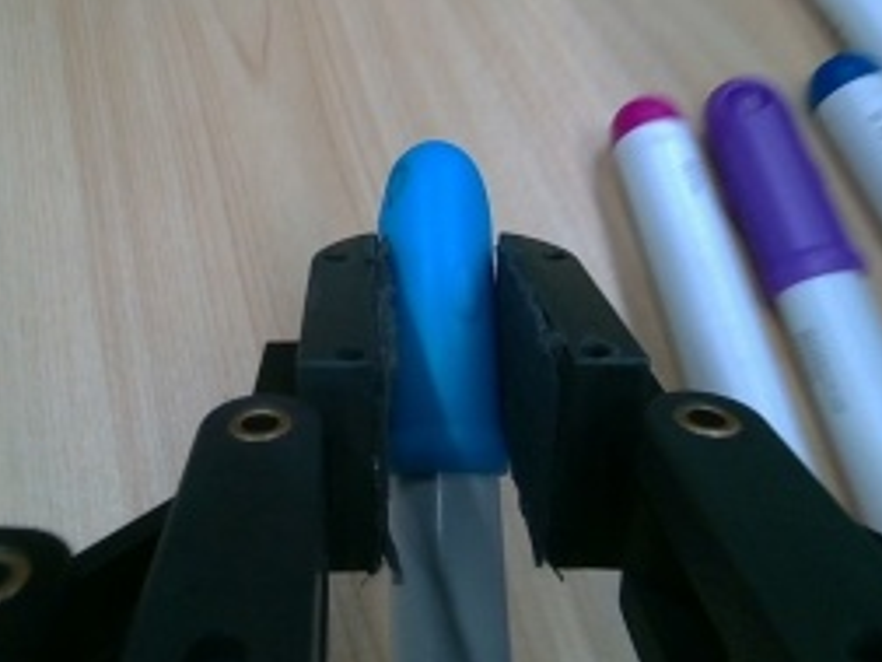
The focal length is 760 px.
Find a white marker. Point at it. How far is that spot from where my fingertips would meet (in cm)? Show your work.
Where the fingertips would meet: at (436, 290), depth ≈ 11.2 cm
White marker: at (726, 355), depth ≈ 12.7 cm
Forward = object depth − fingertip depth = 12.7 − 11.2 = 1.5 cm
Right of the fingertips ≈ 5.0 cm
Down from the fingertips ≈ 1.2 cm
Distance = √(forward² + right² + down²) = √(1.5² + 5.0² + 1.2²) = 5.4 cm
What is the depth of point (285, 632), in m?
0.048
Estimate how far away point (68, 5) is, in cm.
18.1
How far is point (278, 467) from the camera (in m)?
0.063
